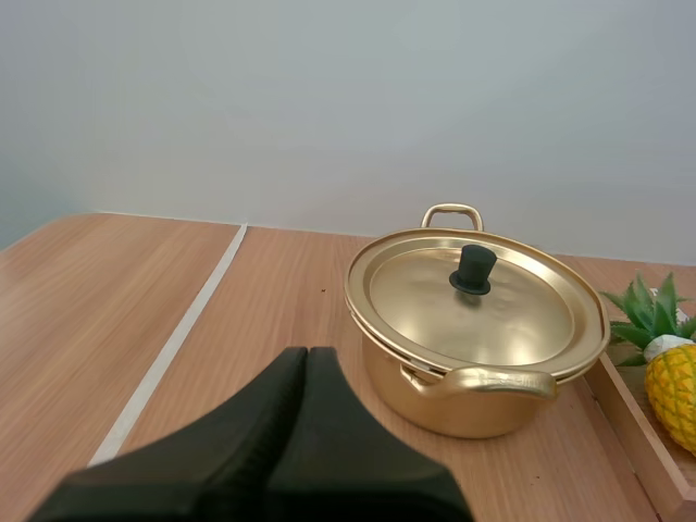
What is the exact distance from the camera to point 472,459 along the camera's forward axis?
25.5cm

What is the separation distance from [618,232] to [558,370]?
33.0cm

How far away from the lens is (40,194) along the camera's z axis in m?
0.496

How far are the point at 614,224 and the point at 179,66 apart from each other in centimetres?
49.0

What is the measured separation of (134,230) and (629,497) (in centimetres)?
49.6

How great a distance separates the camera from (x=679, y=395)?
24.7 centimetres

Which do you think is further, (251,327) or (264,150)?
(264,150)

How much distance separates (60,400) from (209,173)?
0.898 feet

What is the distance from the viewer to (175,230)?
1.576 ft

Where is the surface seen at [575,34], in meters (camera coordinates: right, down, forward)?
(0.201, -0.201, 0.380)

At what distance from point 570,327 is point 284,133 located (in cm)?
32.4

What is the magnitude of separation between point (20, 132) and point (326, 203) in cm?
34.2

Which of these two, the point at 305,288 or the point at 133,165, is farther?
the point at 133,165

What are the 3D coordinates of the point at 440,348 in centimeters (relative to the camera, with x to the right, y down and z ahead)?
(4.9, 5.2, 23.8)

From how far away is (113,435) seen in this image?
0.826ft

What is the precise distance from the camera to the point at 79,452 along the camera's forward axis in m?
0.241

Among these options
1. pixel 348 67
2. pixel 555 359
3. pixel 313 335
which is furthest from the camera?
pixel 348 67

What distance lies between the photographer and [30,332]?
0.322m

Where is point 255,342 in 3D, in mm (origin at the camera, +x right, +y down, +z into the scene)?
(-77, 68, 332)

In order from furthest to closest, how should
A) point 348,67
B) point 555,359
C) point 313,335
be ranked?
point 348,67, point 313,335, point 555,359

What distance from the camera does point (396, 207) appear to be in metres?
0.477

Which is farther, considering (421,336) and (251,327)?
(251,327)

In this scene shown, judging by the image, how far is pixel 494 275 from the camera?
0.300 meters
